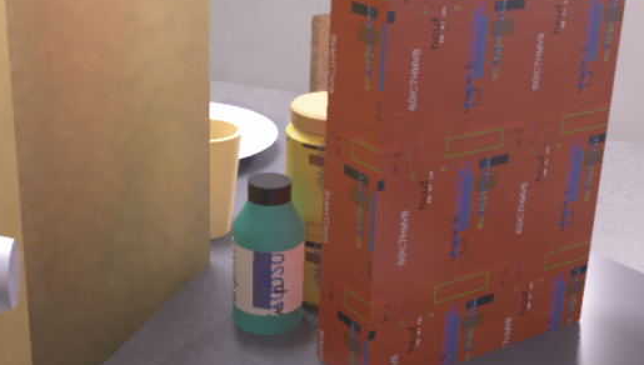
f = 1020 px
What's the distance from my viewpoint to the bottle at 268,258?
[1] 1278 millimetres
[2] 363 millimetres
[3] 681 millimetres
[4] 2399 millimetres
[3] 681 millimetres
How far does the camera sit from the box at 464,124?
[1] 607 millimetres
[2] 2011 millimetres
[3] 1105 millimetres
[4] 3662 millimetres
[1] 607 millimetres
Determine whether point 135,314 is located at a distance greater than 1000 millimetres from the camera.
[1] Yes
[2] No
[2] No
what is distance between the box at 464,124 and the bottle at 268,258
[1] 166 millimetres
[2] 96 millimetres
[1] 166 millimetres
Give the 3D distance separating point 303,125 and point 135,314.
[1] 21 millimetres
[2] 172 millimetres
[3] 43 millimetres
[4] 86 millimetres
[2] 172 millimetres
